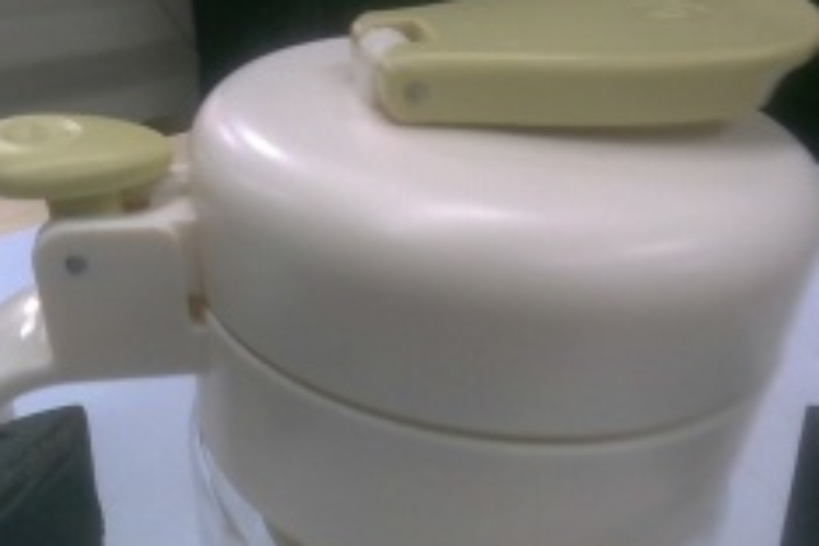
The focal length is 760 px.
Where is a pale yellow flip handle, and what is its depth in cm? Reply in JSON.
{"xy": [614, 54], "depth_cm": 7.8}
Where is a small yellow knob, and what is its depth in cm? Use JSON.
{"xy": [82, 162], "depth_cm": 8.1}
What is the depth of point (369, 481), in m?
0.08
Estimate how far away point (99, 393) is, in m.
0.22
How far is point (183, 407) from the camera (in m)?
0.22
